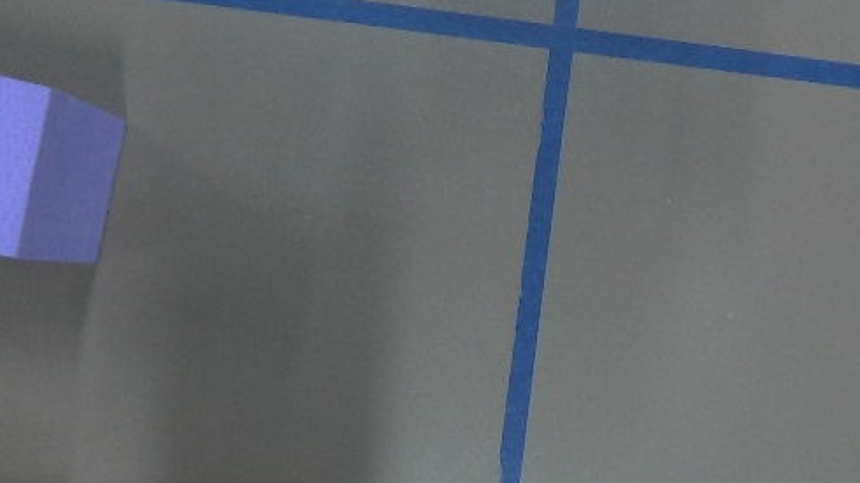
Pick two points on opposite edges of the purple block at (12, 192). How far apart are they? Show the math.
Actual span ≈ 6.1 cm
Edge pixels: (0, 253), (34, 84)
Span in the image = √((34 - 0)² + (253 - 84)²) = 172 px
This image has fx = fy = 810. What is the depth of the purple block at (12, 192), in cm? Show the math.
Depth = focal length · actual span / span in the image = 810 · 6.1 / 172 = 28.7 cm
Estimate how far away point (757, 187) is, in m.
0.365
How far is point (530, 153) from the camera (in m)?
0.362
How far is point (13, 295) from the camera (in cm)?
35.0
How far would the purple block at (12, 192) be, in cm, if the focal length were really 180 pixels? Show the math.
Depth = focal length · actual span / span in the image = 180 · 6.1 / 172 = 6.4 cm
